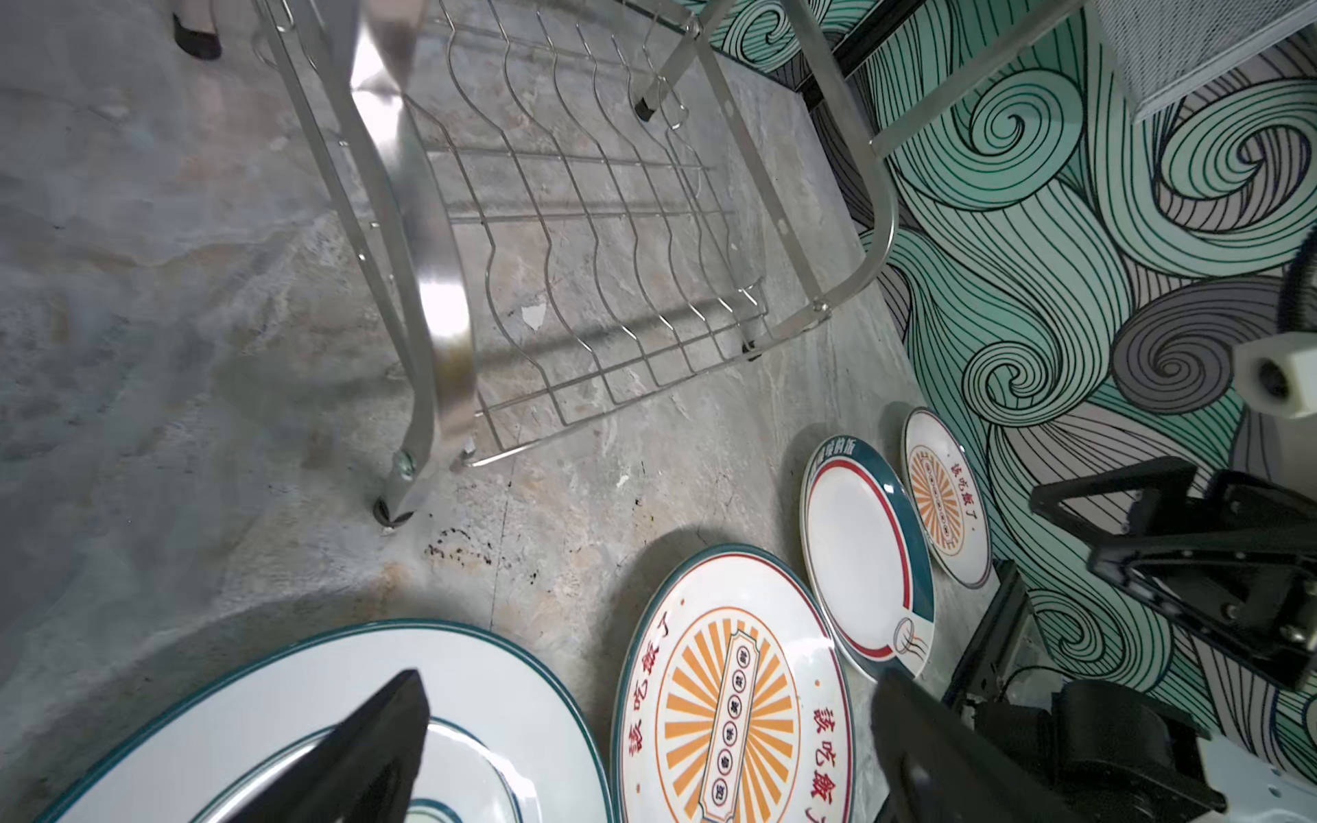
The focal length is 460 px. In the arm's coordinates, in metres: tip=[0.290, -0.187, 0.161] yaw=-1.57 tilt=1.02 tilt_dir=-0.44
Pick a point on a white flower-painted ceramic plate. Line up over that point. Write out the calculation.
White flower-painted ceramic plate: at (734, 710)
Going straight down, the gripper lands at: (462, 667)
Gap right in the picture ≈ 0.178 m
Gap up in the picture ≈ -0.028 m
Picture right, in the arm's axes = (cos(yaw), sin(yaw)) = (cos(-1.57), sin(-1.57)) = (0.001, -1.000)
Picture up, in the arm's axes = (-sin(yaw), cos(yaw)) = (1.000, 0.001)
Move = gap right × picture right + gap up × picture up = 0.178 × (0.001, -1.000) + (-0.028) × (1.000, 0.001) = (-0.028, -0.178) m
Goal = tip + move = (0.290, -0.187) + (-0.028, -0.178) = (0.262, -0.365) m
Distance to move = √((-0.028)² + (-0.178)²) = 0.180 m
Lined up to begin with (within 0.02 m)? 0.180 ≥ 0.02, so no
